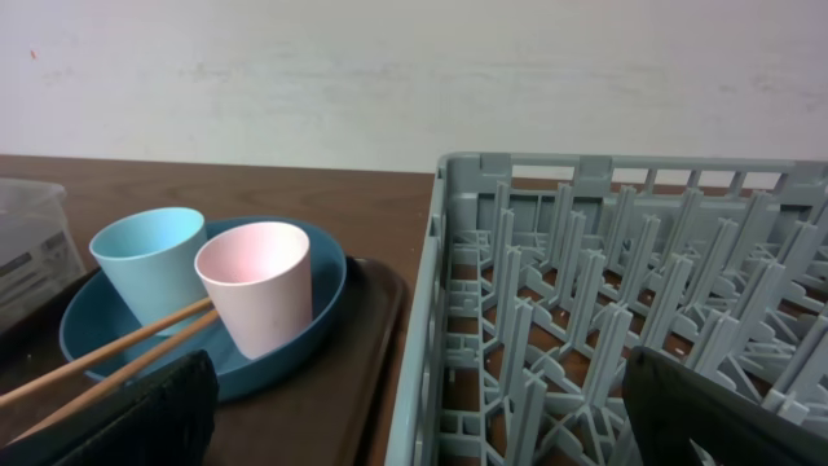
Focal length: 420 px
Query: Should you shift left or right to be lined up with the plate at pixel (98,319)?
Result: left
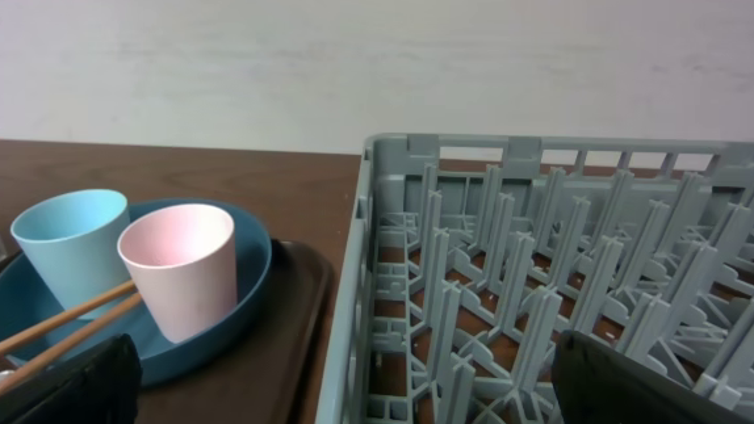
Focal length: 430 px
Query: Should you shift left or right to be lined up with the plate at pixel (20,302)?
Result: left
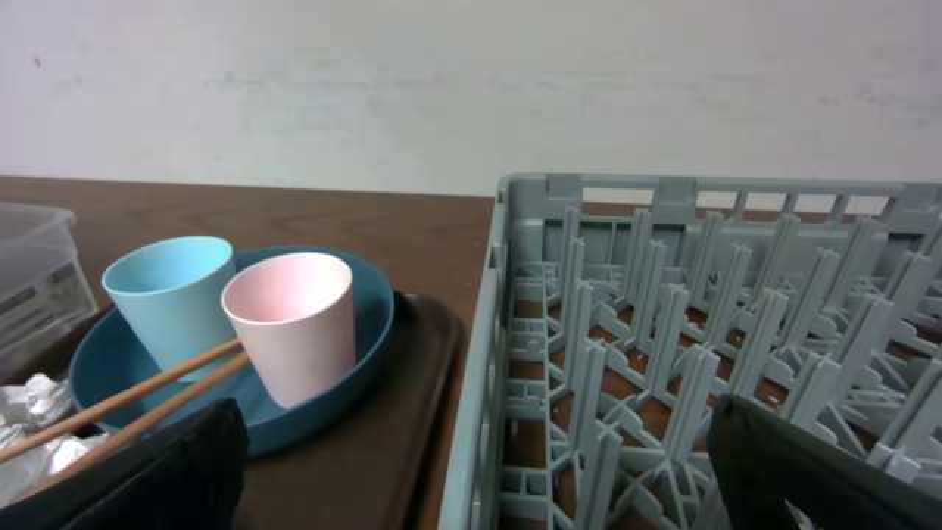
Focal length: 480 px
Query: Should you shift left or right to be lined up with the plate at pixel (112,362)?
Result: left
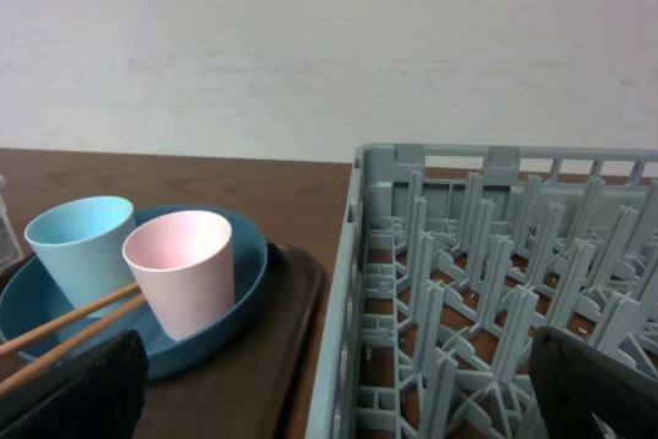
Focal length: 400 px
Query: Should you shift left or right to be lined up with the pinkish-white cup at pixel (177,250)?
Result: left
